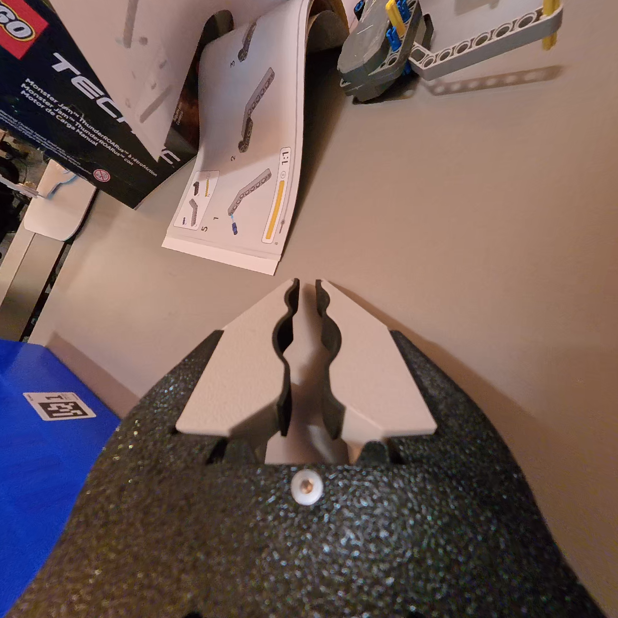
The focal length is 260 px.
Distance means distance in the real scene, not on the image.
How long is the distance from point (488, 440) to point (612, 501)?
0.247 ft

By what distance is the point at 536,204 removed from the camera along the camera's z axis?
0.117 m

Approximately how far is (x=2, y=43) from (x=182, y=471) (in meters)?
0.252

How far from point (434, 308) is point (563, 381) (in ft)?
0.175

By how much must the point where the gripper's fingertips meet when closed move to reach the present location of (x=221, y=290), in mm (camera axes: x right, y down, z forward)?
(-63, 1, 35)

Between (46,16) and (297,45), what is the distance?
0.138 metres

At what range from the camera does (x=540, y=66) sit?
130 millimetres

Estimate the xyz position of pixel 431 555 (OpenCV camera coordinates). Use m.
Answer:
(0.020, 0.040, 0.042)

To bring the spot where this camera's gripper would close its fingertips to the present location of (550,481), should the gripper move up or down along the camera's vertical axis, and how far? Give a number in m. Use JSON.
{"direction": "down", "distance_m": 0.078}

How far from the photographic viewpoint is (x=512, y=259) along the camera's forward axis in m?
0.117

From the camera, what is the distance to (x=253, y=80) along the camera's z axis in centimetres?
17.7

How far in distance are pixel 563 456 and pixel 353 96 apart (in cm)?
22.4

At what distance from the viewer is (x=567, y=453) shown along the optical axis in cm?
9.6

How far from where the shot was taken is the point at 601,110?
4.53 inches

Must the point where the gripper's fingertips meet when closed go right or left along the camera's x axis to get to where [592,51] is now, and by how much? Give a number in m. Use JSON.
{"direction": "right", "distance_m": 0.133}

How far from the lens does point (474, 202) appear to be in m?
0.129

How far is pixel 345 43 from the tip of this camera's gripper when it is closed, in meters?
0.147

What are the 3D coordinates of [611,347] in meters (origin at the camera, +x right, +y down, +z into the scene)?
(0.114, 0.014, 0.098)

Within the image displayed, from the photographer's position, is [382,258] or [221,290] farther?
[221,290]

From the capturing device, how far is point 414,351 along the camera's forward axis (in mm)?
87

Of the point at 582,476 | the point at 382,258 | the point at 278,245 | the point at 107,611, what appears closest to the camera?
the point at 107,611

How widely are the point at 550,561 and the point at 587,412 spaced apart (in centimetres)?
8.1

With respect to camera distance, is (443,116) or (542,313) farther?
(443,116)

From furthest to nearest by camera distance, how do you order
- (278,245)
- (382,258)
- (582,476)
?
(278,245), (382,258), (582,476)

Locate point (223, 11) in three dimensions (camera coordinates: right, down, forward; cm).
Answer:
(-6.1, -21.4, 18.6)

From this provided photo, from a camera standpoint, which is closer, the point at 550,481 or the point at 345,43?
the point at 550,481

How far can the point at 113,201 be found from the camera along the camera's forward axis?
0.281 metres
